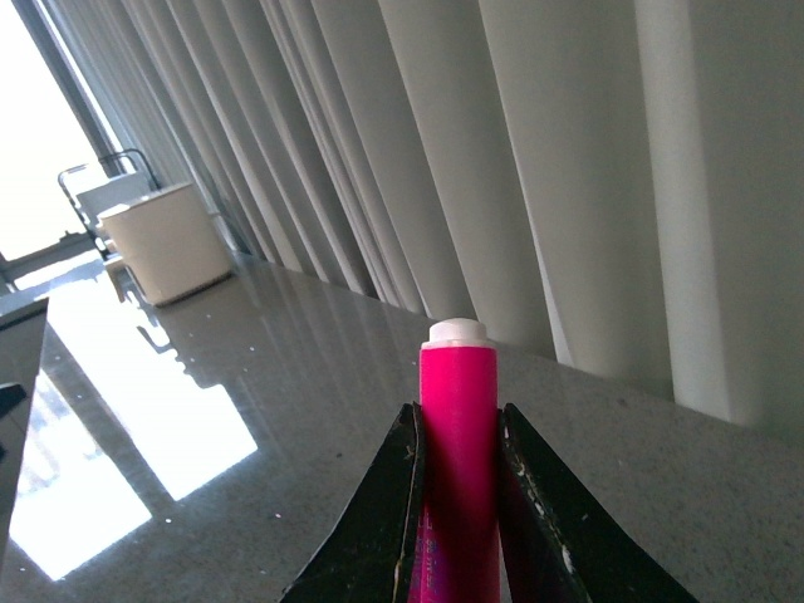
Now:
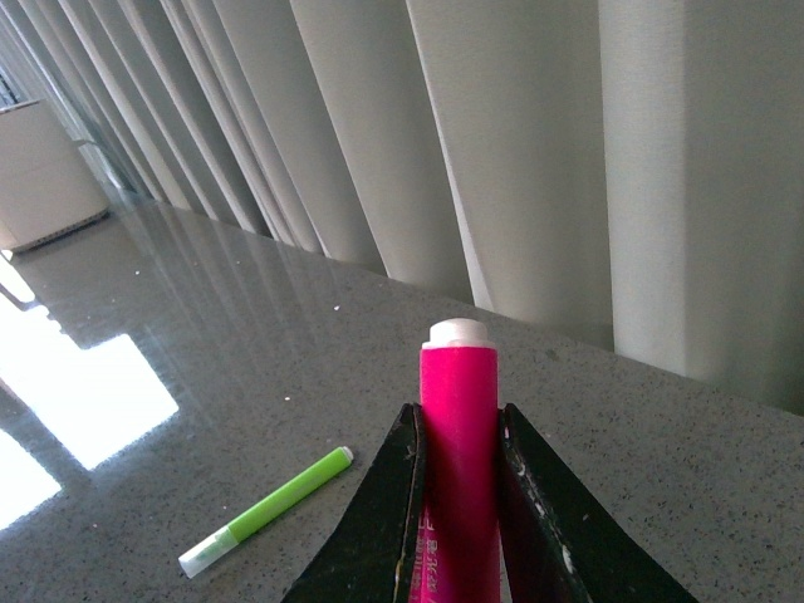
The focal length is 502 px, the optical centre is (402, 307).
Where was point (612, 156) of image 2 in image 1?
[662, 261]
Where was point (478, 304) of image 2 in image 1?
[560, 360]
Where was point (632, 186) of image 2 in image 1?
[677, 282]
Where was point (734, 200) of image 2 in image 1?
[753, 293]
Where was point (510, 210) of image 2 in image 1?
[587, 291]
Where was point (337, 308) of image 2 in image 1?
hidden
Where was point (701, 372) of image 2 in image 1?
[743, 419]
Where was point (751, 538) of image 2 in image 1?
[773, 538]
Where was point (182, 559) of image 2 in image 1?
hidden
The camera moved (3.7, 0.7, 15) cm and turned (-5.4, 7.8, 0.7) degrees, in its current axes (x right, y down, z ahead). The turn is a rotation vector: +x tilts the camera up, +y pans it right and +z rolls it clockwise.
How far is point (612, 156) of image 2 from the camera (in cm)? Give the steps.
Same point in image 1: (662, 261)
Lens distortion: small
With the camera's turn undone = (662, 261) rotated by (5.4, -7.8, -0.7) degrees = (582, 214)
Shift in y = 214 - 156 = 58 px
Pixels from centre = 214 - 307 = -93 px
Depth = (focal length · move down - pixels from centre · move ahead) / shift = (502 · 0.7 - (-93) · 15) / 58 = (351.4 - (-1395)) / 58 = 1746.4 / 58 = 30.1 cm
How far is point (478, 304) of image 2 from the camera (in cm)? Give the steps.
Same point in image 1: (560, 360)
Lens distortion: small
With the camera's turn undone = (560, 360) rotated by (5.4, -7.8, -0.7) degrees = (487, 310)
Shift in x = 487 - 478 = 9 px, too small to triangulate
Depth by eye ≈ 51.4 cm
